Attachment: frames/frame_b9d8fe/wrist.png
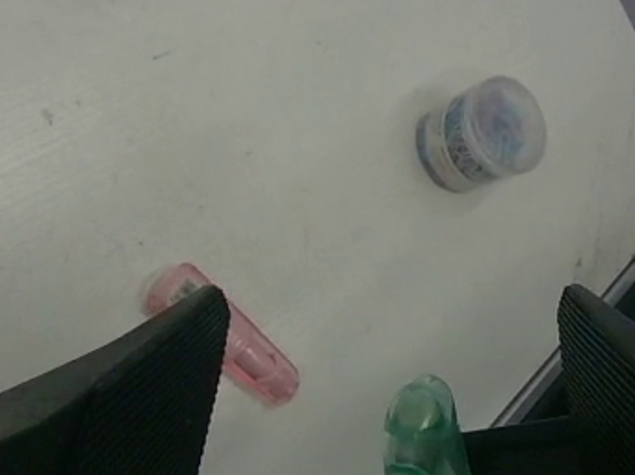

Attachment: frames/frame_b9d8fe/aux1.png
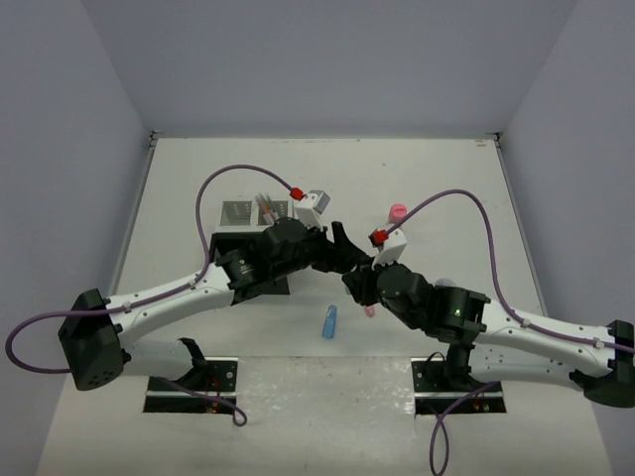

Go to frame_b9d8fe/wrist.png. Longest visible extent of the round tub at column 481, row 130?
3.2 in
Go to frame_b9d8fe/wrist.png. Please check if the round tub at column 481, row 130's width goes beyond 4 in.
no
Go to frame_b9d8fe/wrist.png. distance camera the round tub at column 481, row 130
16.3 in
